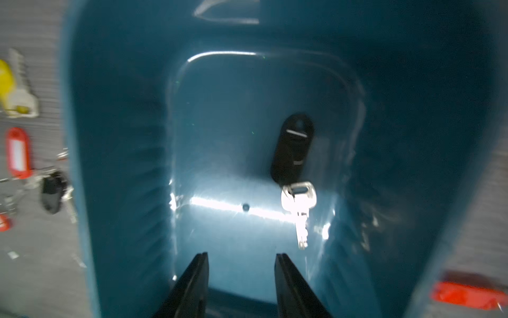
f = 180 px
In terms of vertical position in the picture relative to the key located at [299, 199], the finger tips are further down.
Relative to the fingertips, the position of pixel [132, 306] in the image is lower.
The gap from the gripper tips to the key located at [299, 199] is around 5.9 cm.
